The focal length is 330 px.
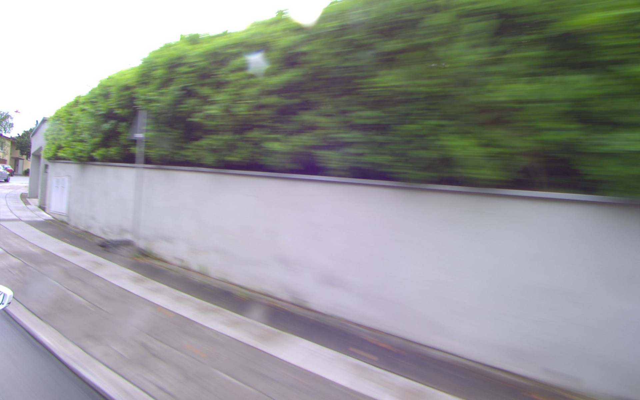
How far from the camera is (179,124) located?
5607 millimetres

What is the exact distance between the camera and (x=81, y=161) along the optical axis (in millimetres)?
8531

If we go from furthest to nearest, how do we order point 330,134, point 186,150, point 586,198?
point 186,150
point 330,134
point 586,198

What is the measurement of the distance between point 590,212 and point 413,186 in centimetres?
158

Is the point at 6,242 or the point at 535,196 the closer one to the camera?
the point at 535,196

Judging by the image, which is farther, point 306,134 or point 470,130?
point 306,134

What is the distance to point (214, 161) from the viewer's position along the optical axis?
5.26 metres

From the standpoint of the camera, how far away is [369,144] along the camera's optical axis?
381 cm

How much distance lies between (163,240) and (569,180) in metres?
6.23

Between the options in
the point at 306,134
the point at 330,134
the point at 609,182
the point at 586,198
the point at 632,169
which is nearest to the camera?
the point at 632,169

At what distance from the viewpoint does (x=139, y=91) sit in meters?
5.80

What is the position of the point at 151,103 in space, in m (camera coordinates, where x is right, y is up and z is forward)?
(-2.96, 1.77, 5.74)

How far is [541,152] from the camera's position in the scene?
3077mm

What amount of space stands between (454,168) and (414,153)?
0.44 metres

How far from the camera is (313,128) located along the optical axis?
14.3ft

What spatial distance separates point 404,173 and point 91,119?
6961mm

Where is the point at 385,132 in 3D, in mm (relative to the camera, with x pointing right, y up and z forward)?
(727, 835, 3712)

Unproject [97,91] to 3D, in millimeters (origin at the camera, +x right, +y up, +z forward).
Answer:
(-4937, 2491, 7257)

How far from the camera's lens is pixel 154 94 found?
17.9ft

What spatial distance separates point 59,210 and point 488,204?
1147cm

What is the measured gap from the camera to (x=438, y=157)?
3431mm

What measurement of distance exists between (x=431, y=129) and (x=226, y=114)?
292cm

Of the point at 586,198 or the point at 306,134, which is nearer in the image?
the point at 586,198
